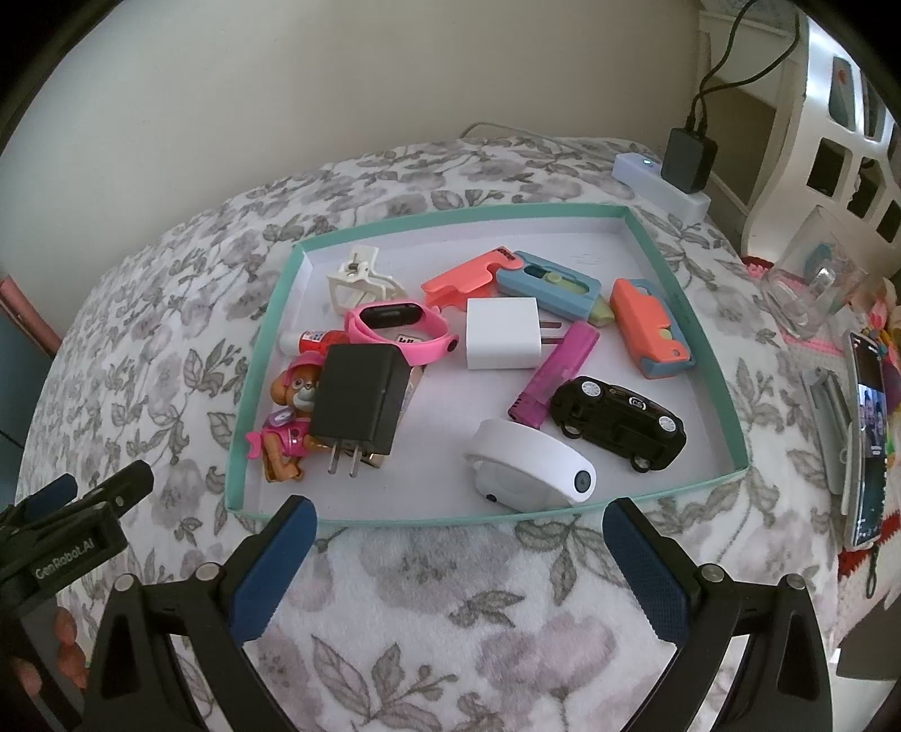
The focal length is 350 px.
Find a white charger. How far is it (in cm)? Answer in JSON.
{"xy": [502, 333], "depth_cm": 19.1}
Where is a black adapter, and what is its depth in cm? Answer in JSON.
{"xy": [687, 157], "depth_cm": 22.2}
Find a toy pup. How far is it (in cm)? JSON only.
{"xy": [287, 416], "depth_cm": 17.7}
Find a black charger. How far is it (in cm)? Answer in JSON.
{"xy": [357, 403], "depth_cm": 16.1}
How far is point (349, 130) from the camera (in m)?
0.407
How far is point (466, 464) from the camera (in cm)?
18.7
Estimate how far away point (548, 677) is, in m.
0.127
